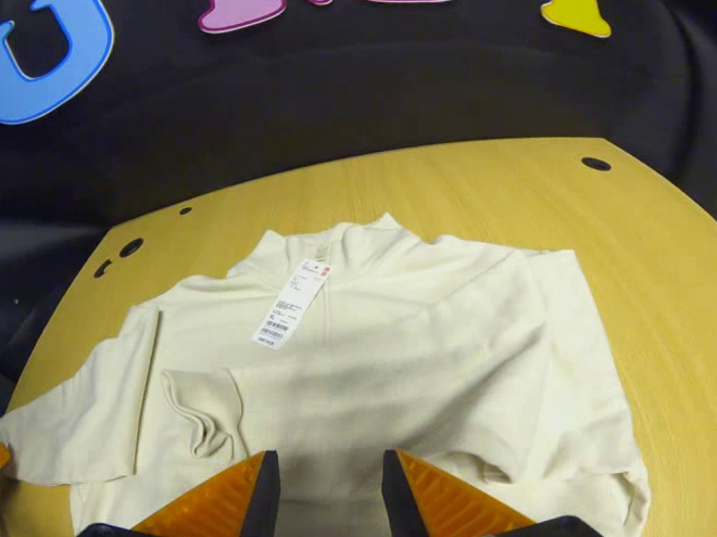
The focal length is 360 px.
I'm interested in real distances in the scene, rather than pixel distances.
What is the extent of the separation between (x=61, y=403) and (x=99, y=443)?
0.447 feet

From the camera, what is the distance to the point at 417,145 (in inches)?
24.13

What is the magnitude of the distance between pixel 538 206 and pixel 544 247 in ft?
0.324

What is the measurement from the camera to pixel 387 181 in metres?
0.536

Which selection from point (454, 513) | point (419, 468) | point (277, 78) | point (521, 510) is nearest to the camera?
point (454, 513)

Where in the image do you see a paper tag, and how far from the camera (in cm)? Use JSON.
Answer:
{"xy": [291, 306], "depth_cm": 34.6}

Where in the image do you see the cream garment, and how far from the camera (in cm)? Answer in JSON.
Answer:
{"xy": [369, 375], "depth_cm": 26.8}

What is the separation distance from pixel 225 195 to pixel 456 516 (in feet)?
2.119

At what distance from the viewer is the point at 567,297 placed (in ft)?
0.949

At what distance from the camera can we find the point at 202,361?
31.0 centimetres

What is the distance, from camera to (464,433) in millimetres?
166

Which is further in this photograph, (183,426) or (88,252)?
(88,252)

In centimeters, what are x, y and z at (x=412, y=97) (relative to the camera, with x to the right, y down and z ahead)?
(9.8, -32.7, 51.3)

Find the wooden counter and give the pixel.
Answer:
[693, 322]

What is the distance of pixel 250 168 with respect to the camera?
0.590m

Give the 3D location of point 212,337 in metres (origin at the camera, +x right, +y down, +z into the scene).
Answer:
(-0.152, 0.080, 0.332)

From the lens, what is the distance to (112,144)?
1.377 ft

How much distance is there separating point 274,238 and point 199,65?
1.093 ft

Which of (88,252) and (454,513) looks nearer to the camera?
(454,513)

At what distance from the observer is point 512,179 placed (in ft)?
1.617
